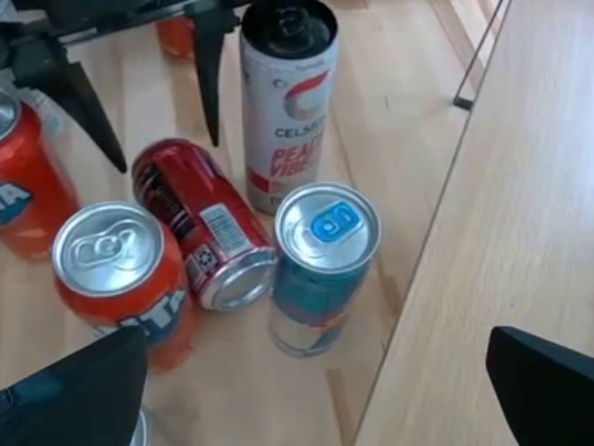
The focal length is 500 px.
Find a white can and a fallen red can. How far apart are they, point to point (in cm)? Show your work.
White can: at (289, 103), depth ~ 29.0 cm
Fallen red can: at (203, 226), depth ~ 31.8 cm
Gap across the image ~ 8.9 cm
Depth gap = 31.8 - 29.0 = 2.8 cm
Distance = sqrt(gap across the image**2 + depth gap**2) = sqrt(8.9**2 + 2.8**2) = 9.3 cm
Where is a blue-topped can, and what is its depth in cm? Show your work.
Pixel: (322, 265)
Opposite edges: (274, 267), (368, 271)
Apparent span = sqrt((368 - 274)**2 + (271 - 267)**2) = 94 px
True span ~ 4.7 cm
Depth = focal length * true span / apparent span = 500 * 4.7 / 94 = 25.0 cm
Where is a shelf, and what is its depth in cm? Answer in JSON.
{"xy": [591, 211], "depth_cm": 23.9}
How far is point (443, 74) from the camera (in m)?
0.487
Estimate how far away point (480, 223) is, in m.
0.233
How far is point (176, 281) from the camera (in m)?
0.260
